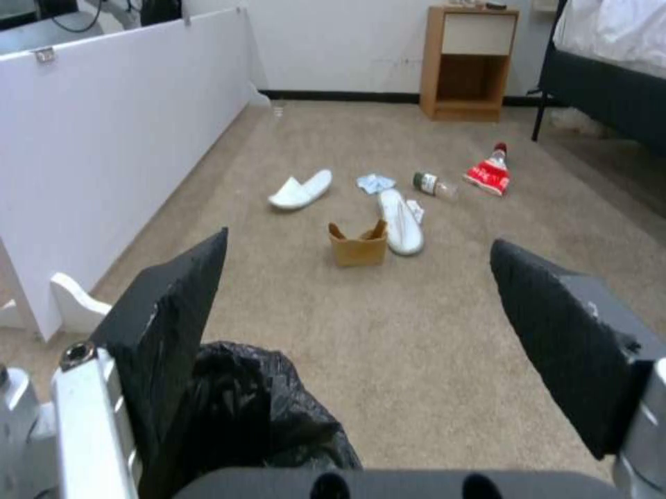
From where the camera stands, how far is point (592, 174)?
140.7 centimetres

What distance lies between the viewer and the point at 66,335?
715 millimetres

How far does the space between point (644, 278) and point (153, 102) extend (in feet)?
4.78

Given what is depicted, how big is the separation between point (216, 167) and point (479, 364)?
1118 mm

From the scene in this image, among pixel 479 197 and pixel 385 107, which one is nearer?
pixel 479 197

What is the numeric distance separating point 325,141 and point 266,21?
0.78 metres

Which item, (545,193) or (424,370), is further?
(545,193)

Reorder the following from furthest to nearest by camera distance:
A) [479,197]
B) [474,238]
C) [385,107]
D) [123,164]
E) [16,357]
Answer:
1. [385,107]
2. [479,197]
3. [474,238]
4. [123,164]
5. [16,357]

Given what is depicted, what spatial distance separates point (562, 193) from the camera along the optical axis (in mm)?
1273

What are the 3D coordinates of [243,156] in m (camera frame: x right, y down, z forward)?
(-0.383, -0.301, 1.460)

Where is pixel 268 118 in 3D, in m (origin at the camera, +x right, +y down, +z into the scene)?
(-0.353, -0.539, 1.853)

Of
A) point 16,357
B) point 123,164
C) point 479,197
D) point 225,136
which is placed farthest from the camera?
point 225,136

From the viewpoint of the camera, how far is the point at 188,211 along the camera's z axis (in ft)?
3.66

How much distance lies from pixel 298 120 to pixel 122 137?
3.422 feet

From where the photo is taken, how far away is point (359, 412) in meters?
0.60

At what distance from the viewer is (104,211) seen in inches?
32.84

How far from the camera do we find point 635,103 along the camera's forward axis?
43.71 inches

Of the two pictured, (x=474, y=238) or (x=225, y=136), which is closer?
(x=474, y=238)

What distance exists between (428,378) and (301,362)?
251 millimetres

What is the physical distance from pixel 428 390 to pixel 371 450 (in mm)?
153

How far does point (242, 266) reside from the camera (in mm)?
908

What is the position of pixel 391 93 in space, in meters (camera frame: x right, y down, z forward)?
(0.370, -0.734, 2.116)

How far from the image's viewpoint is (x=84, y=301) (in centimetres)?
69.5
